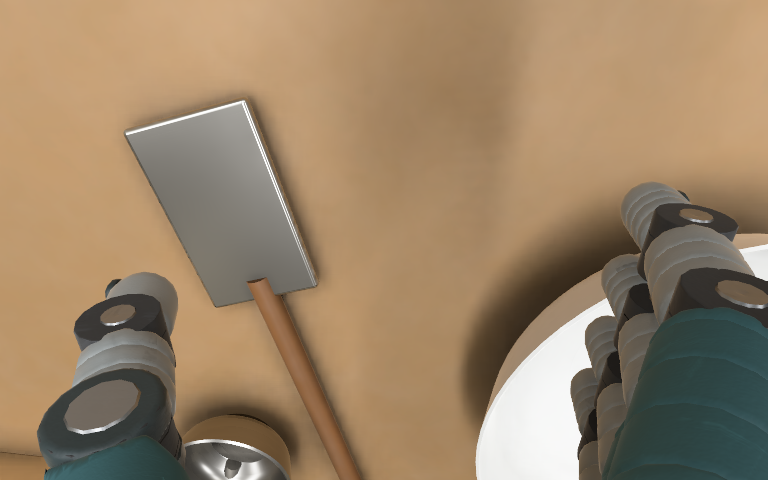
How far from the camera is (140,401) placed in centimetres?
9.2

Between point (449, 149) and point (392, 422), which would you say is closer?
point (449, 149)

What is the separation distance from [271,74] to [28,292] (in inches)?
11.23

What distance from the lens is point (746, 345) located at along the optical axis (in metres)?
0.061

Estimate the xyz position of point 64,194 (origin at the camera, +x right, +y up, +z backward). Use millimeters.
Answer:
(-238, 34, -334)

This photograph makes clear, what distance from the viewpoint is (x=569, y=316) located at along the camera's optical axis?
0.273 meters

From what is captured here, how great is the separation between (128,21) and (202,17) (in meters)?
0.047

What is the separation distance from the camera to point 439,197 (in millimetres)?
328

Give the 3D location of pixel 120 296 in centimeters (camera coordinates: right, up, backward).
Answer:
(-7.4, -1.6, -12.6)

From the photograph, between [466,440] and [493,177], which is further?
[466,440]

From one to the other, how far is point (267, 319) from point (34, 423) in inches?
11.86

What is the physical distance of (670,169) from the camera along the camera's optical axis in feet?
1.031

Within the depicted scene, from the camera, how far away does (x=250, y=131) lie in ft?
0.962

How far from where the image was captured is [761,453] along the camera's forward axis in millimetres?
46

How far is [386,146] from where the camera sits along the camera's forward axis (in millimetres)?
311

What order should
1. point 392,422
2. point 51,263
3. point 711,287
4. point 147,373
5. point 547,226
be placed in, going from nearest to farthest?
point 711,287
point 147,373
point 547,226
point 51,263
point 392,422

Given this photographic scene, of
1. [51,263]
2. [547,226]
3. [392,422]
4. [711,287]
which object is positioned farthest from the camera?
[392,422]

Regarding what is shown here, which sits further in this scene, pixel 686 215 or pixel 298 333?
pixel 298 333

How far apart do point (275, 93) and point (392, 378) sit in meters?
0.265

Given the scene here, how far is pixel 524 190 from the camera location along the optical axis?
32.4cm

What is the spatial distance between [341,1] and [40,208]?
10.74 inches

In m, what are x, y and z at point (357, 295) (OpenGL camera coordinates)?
(-0.022, -0.046, -0.370)

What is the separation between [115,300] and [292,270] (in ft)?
0.716
